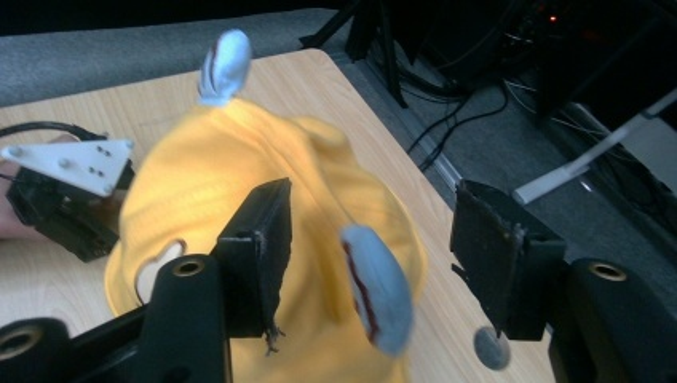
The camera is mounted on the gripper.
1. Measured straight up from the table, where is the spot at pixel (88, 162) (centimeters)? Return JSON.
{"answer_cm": 13.5}
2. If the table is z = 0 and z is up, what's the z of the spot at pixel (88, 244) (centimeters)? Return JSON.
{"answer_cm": 6.4}
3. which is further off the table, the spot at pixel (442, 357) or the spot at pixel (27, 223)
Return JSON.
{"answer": "spot at pixel (27, 223)"}
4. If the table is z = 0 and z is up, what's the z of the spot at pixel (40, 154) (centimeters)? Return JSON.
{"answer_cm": 15.6}
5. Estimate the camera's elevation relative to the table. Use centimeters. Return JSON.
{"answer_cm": 39.9}
